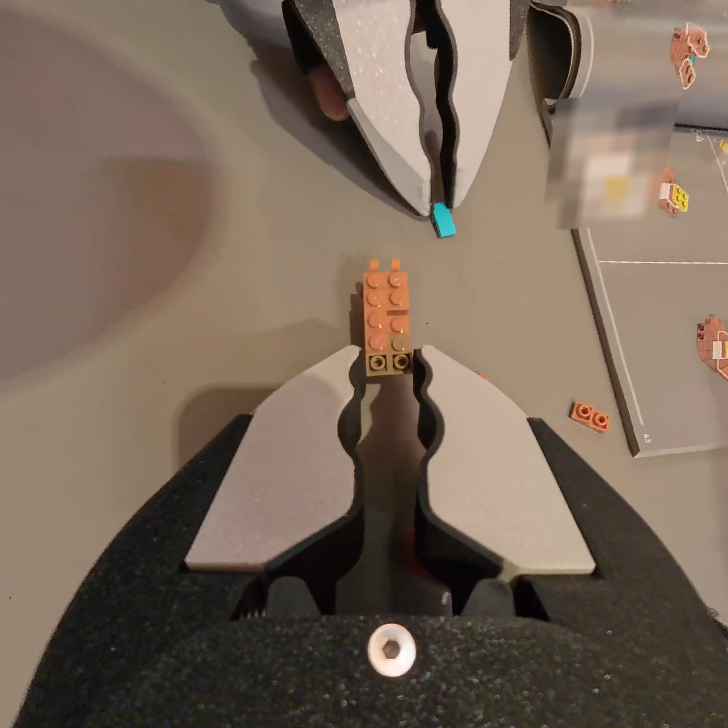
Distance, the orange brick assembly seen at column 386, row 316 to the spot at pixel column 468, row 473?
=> About 3.0 inches.
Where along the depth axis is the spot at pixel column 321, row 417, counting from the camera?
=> About 3.7 inches.
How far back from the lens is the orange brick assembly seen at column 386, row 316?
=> About 5.6 inches.
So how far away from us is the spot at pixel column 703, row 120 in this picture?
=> About 8.5 inches.
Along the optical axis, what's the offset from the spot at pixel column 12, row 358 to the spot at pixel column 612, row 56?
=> About 1.7 inches.
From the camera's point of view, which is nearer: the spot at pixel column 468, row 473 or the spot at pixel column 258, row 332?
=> The spot at pixel column 468, row 473.
